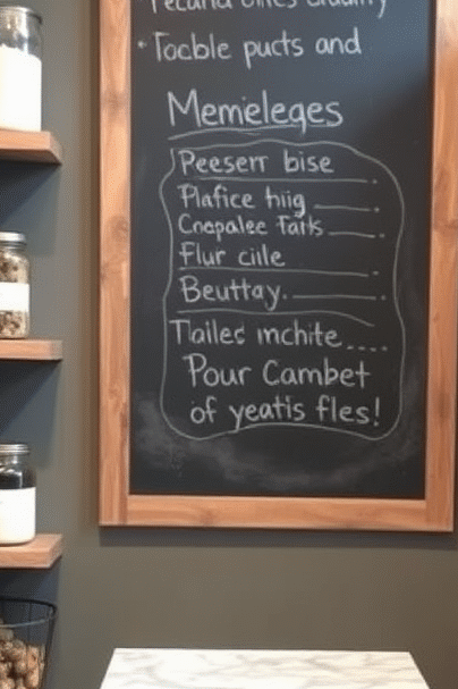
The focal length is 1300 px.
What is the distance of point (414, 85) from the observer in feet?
8.79

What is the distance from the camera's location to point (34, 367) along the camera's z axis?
269 cm

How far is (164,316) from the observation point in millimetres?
2680

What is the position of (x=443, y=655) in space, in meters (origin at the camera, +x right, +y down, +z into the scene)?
(0.45, 0.65, 2.68)

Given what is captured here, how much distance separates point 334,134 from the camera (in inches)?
105

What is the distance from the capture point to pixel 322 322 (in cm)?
267

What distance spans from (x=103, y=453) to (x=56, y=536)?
197mm

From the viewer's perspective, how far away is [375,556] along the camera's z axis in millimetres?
2684

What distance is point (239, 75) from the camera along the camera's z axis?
2.68 metres

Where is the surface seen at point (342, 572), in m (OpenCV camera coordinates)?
(0.24, 0.48, 2.68)

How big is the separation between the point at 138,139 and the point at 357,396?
27.0 inches

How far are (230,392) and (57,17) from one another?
0.83 meters

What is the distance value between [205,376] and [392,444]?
0.41 m

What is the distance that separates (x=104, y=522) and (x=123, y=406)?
0.79 ft

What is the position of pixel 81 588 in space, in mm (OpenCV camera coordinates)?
(-308, 508, 2691)

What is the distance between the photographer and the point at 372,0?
2675 mm

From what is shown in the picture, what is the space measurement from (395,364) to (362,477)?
24 centimetres

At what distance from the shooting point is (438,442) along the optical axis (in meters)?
2.66
